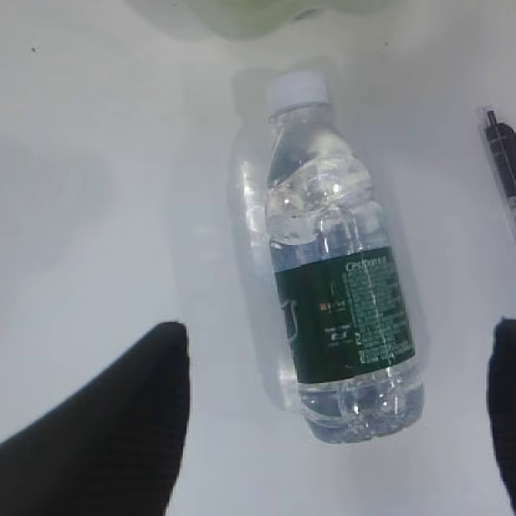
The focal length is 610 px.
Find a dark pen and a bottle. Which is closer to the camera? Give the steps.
Dark pen: pixel (500, 137), depth ≈ 35.0 cm
Bottle: pixel (348, 330), depth ≈ 27.2 cm
Comparison: 27.2 < 35.0
Closer to the camera: bottle
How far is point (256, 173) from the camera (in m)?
0.335
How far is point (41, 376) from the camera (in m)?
0.304
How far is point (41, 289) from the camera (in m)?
0.310
